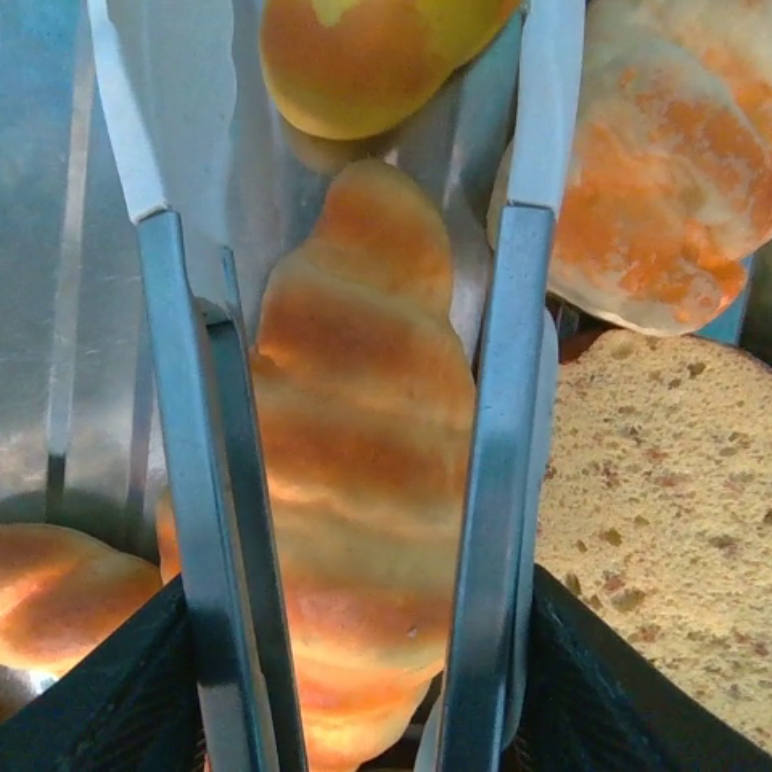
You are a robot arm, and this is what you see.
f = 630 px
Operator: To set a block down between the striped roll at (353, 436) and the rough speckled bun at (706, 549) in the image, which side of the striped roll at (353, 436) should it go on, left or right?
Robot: Right
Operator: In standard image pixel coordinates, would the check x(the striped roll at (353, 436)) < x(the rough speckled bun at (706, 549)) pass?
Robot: Yes
